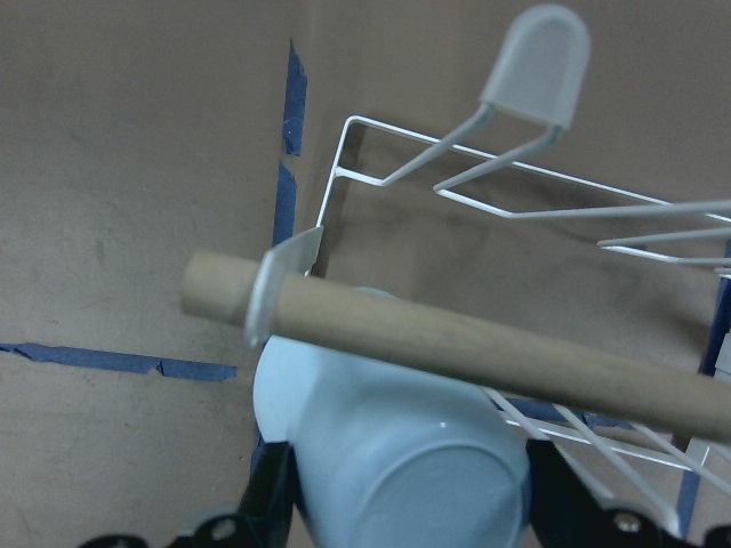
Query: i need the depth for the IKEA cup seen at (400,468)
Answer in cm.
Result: ~12.3cm
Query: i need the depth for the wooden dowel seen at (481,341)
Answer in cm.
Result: ~10.5cm
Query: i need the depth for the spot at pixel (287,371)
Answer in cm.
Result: ~17.1cm
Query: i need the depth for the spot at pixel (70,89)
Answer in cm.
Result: ~26.4cm
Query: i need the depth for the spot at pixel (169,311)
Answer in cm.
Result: ~27.8cm
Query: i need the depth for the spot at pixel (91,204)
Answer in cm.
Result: ~27.1cm
